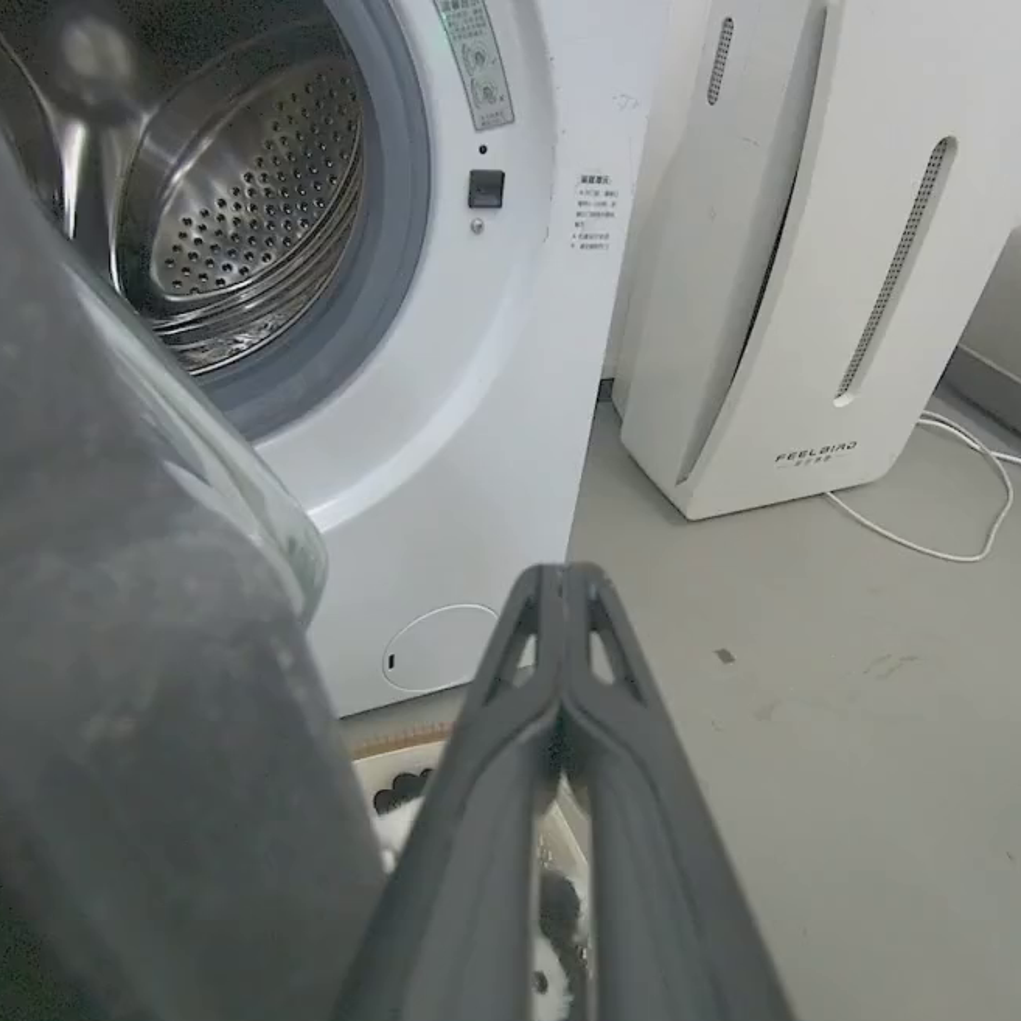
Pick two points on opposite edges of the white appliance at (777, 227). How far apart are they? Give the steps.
Physical size ≈ 41.1 cm
Opposite edges: (661, 191), (980, 292)
Size in pixels = √((980 - 661)² + (292 - 191)²) = 335 px
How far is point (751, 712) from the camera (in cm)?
80.6
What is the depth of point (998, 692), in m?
0.871
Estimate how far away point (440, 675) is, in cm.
72.0
